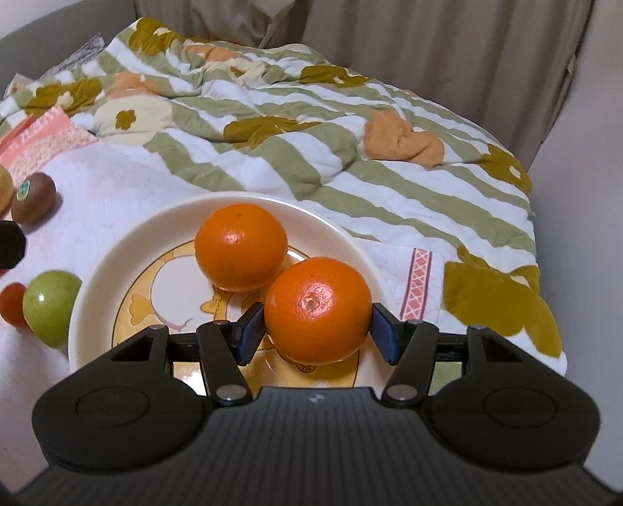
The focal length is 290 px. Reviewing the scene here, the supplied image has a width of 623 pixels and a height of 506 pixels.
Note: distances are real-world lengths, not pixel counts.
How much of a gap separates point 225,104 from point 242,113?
6.9 centimetres

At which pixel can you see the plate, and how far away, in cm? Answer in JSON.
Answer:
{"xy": [97, 272], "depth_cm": 15.0}

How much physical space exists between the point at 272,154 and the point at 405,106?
0.579 m

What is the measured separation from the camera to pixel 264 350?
16.8 centimetres

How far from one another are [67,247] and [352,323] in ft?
0.814

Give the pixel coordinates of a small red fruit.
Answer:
[13,304]

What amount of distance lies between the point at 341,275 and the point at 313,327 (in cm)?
2.8

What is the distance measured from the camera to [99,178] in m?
0.246

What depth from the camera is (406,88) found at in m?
1.072

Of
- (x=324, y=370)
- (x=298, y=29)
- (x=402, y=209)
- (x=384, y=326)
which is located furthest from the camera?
(x=298, y=29)

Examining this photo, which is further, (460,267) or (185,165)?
(185,165)

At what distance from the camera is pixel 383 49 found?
0.996m

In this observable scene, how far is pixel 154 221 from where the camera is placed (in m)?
0.185

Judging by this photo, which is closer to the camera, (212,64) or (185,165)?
(185,165)

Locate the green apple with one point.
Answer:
(53, 307)

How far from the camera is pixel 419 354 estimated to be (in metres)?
0.074

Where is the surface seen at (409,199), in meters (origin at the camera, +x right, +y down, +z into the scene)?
(0.195, -0.084, 0.579)

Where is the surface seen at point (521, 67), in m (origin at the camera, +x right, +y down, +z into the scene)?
(0.807, -0.674, 0.766)

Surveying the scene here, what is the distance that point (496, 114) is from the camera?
974 mm

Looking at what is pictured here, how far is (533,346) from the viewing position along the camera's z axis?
27.5 centimetres
